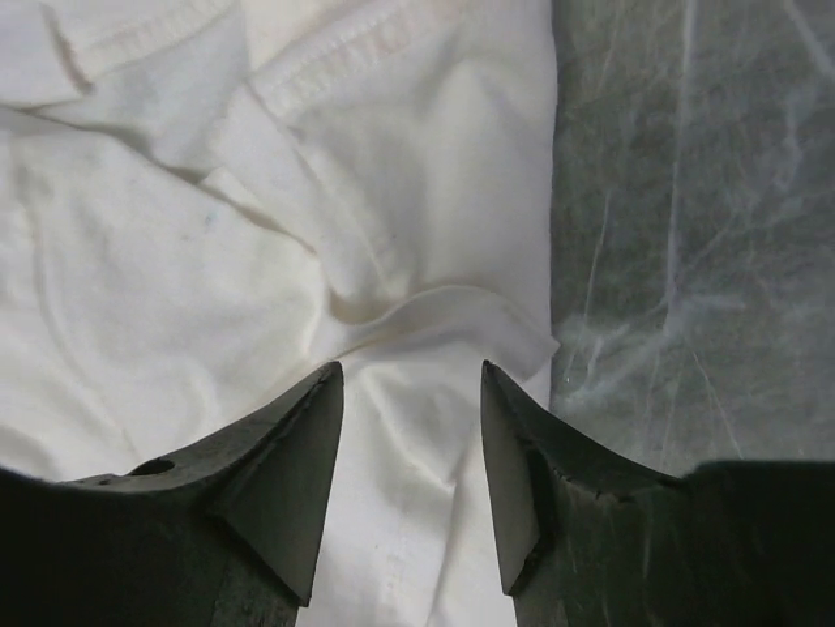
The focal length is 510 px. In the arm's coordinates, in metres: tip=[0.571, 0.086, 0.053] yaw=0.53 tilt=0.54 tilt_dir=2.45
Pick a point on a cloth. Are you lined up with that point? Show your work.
Cloth: at (256, 190)
Where the gripper would land: (422, 349)
Error right in the picture ≈ -0.045 m
Error up in the picture ≈ 0.051 m
Picture right, in the arm's axes = (cos(yaw), sin(yaw)) = (cos(0.53), sin(0.53)) = (0.863, 0.506)
Picture up, in the arm's axes = (-sin(yaw), cos(yaw)) = (-0.506, 0.863)
Move = error right * picture right + error up * picture up = -0.045 * (0.863, 0.506) + 0.051 * (-0.506, 0.863) = (-0.065, 0.021) m
Goal = tip + move = (0.571, 0.086) + (-0.065, 0.021) = (0.506, 0.107) m
Distance to move = sqrt((-0.065)^2 + 0.021^2) = 0.068 m
Lined up (within 0.02 m)? 0.068 >= 0.02, so no
